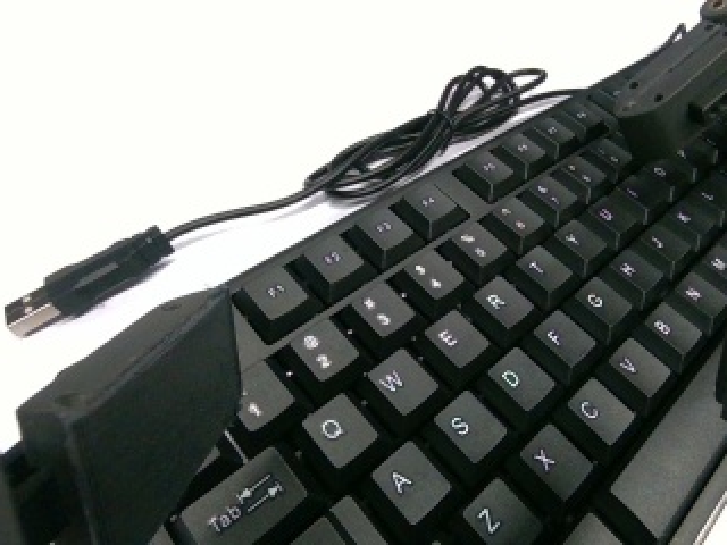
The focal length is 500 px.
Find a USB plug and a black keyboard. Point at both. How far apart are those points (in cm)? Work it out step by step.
USB plug: at (85, 282), depth ~ 14.1 cm
Black keyboard: at (478, 334), depth ~ 13.3 cm
Difference in the image plane ~ 11.3 cm
Depth difference = 14.1 - 13.3 = 0.8 cm
Straight-line distance = sqrt(difference in the image plane**2 + depth difference**2) = sqrt(11.3**2 + 0.8**2) = 11.3 cm
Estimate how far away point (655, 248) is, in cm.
16.2
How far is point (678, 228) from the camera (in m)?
0.17
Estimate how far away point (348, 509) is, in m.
0.10
